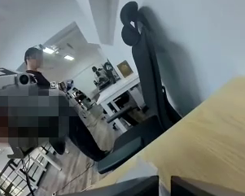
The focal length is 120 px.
Query: What's the z-distance of the point at (104, 136) from the camera?
Result: around 268.0 cm
Query: What's the z-distance of the point at (111, 64) from the camera?
Result: around 234.4 cm
Query: What's the z-distance of the point at (205, 192) from the camera?
Result: around 5.3 cm
Query: What's the z-distance of the point at (235, 43) from the camera?
Result: around 22.4 cm
